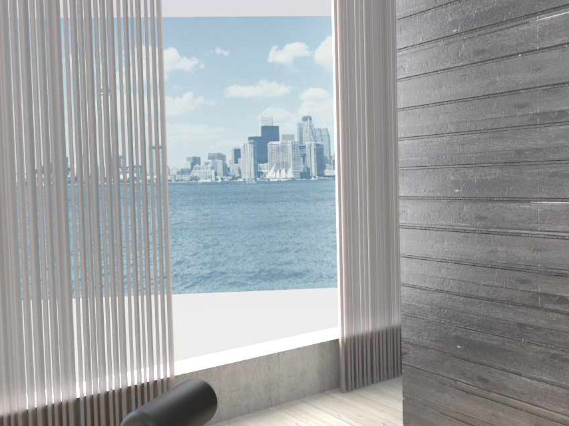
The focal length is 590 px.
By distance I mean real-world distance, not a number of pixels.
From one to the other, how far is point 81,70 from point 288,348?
1.62 meters

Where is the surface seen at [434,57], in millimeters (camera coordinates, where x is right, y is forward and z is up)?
(600, 2376, 624)

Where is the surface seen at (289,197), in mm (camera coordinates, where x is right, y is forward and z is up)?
(248, 31910, 830)

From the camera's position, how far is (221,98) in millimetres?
31235

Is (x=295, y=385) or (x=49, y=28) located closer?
(x=49, y=28)

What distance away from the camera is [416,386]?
8.37 feet

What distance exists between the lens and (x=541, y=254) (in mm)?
2056

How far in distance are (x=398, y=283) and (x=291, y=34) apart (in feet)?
98.0

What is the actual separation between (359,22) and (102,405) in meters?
2.19

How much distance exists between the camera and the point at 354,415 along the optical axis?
2.76 meters

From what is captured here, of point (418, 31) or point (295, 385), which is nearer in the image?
point (418, 31)

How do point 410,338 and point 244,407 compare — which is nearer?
point 410,338

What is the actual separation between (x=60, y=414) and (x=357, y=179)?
5.72ft

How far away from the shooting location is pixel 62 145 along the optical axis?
2.19 metres

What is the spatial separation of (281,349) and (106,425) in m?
0.93

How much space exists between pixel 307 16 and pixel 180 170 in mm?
10629

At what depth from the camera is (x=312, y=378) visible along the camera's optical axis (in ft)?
9.89

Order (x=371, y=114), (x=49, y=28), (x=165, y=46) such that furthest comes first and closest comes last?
(x=165, y=46)
(x=371, y=114)
(x=49, y=28)

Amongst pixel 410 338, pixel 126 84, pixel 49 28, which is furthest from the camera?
pixel 410 338

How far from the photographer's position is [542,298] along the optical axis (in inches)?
81.2

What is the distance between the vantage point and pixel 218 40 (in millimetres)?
31062

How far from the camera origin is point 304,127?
104ft

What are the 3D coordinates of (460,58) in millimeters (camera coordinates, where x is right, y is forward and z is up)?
(675, 2274, 594)
